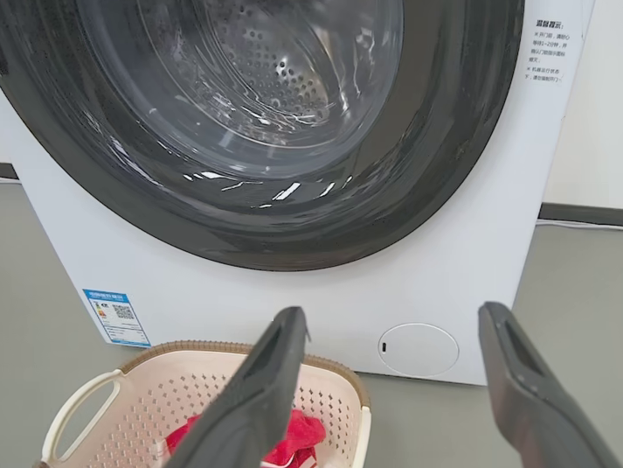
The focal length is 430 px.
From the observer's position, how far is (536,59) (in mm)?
361

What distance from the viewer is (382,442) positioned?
0.561 meters

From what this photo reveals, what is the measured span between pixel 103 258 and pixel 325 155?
0.361 meters

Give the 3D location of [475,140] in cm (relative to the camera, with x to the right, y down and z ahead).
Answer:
(15.6, -9.0, 40.1)

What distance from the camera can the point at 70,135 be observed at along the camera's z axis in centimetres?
51.2

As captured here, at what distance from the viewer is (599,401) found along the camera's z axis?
0.571m

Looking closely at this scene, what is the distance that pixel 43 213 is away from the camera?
24.65 inches

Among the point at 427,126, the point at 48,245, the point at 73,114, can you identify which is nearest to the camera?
the point at 427,126

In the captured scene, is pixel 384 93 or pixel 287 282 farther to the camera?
pixel 287 282

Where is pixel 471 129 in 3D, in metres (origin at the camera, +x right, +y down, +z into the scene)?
(0.150, -0.099, 0.397)

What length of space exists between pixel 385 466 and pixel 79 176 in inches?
19.97

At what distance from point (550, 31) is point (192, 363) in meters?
0.531

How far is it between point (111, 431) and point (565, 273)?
85.0 centimetres

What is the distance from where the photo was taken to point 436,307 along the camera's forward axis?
0.546 m

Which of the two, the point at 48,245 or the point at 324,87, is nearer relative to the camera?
the point at 324,87

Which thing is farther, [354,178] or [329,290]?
[329,290]

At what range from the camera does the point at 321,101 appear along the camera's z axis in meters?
0.489

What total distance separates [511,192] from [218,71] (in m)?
0.344

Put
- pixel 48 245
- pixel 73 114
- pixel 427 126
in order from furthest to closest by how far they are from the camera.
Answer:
pixel 48 245 → pixel 73 114 → pixel 427 126

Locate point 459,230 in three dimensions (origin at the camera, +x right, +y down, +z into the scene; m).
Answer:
(0.169, -0.005, 0.476)

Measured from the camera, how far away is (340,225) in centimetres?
48.3

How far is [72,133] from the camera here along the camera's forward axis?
1.676 feet

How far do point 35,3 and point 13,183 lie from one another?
113.2 cm
